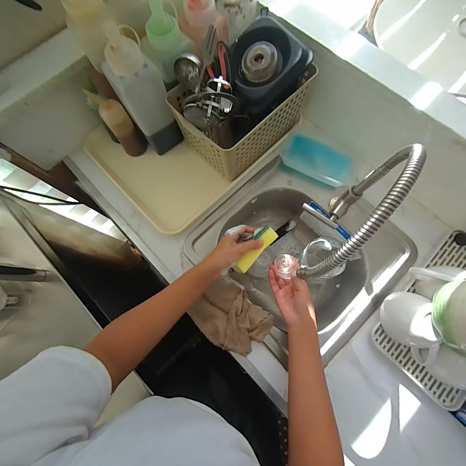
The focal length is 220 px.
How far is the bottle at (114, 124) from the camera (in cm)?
48.7
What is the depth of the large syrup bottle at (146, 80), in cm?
44.1
